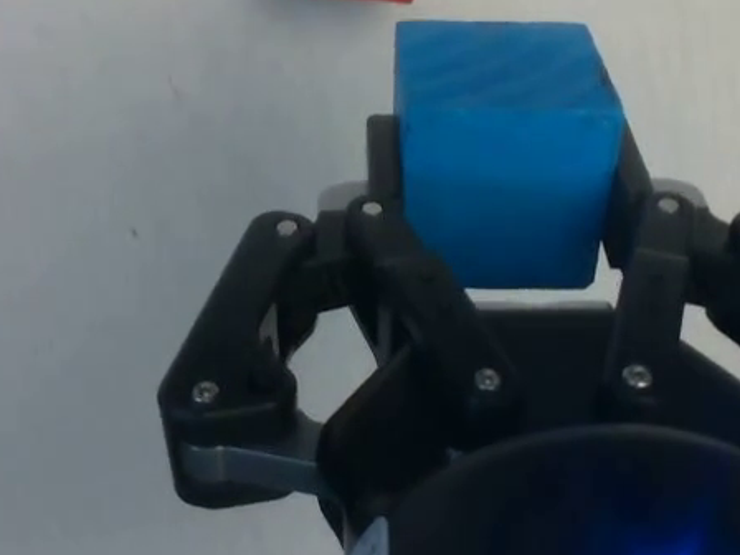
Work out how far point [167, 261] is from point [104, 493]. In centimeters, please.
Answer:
14.9 centimeters
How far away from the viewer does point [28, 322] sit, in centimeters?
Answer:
I'd estimate 48.1 centimeters.
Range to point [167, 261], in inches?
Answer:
Depth: 18.5 inches.
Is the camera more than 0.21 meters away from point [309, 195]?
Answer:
Yep.
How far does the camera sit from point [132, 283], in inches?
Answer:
About 18.7 inches.
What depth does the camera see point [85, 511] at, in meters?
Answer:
Around 0.545 meters.
